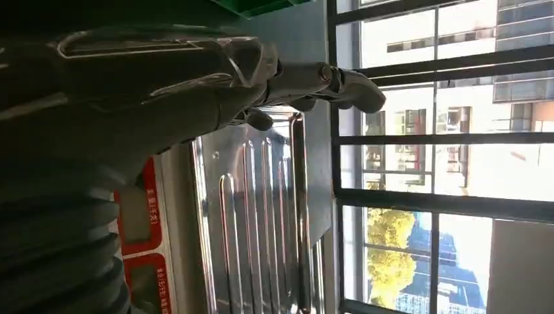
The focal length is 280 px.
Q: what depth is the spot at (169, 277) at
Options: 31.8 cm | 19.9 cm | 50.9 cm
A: 19.9 cm
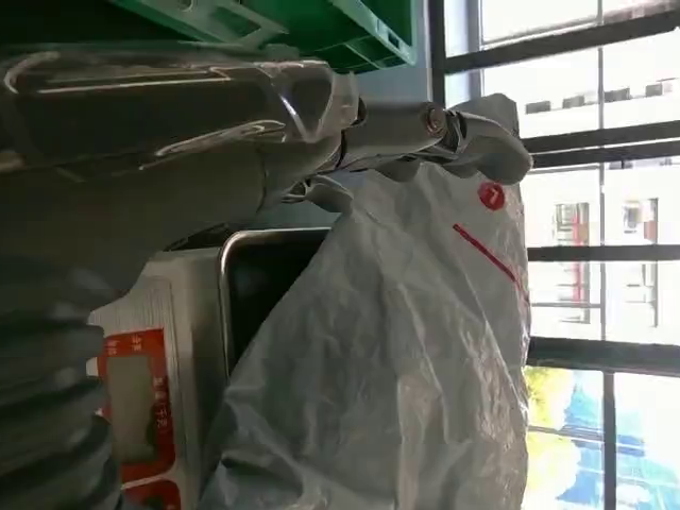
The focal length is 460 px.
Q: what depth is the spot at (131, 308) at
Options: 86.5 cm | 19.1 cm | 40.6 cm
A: 19.1 cm
